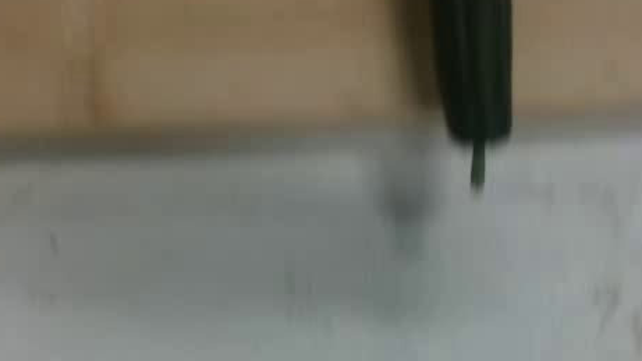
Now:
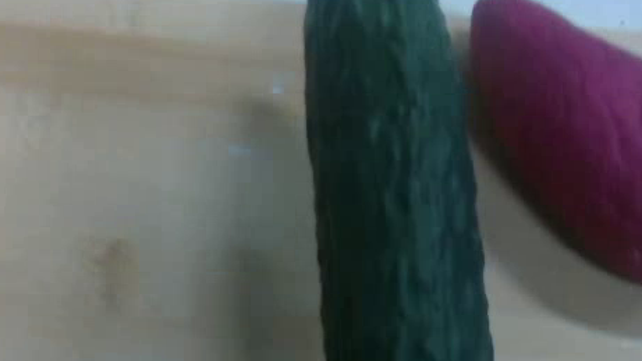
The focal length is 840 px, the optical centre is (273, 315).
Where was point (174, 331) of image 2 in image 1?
out of view
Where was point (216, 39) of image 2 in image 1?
out of view
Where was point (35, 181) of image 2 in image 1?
out of view
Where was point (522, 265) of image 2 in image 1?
out of view
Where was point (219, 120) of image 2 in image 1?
out of view
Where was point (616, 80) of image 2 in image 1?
out of view
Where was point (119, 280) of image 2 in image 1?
out of view
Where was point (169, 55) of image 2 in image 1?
out of view
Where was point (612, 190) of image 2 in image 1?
out of view
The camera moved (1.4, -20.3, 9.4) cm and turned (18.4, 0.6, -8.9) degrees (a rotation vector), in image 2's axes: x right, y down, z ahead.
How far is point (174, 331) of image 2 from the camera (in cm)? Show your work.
Same point in image 1: out of view, so can't triangulate
Depth by eye ≈ 24.7 cm
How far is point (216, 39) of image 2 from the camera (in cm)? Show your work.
Same point in image 1: out of view, so can't triangulate
Depth by eye ≈ 27.3 cm
